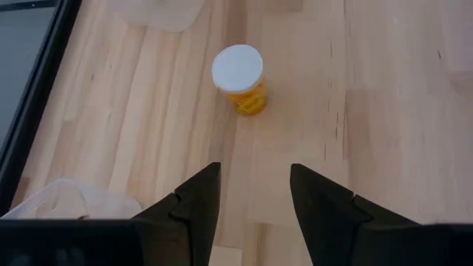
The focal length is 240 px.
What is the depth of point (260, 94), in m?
0.228
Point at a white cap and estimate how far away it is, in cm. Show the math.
Location: (237, 67)
Opposite edges: (212, 69), (262, 69)
Apparent span = 262 - 212 = 50 px
Real span ≈ 4.4 cm
Distance = focal length × real span / apparent span = 240 × 4.4 / 50 = 21.1 cm
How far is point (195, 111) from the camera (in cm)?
27.6
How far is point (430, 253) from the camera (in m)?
0.039
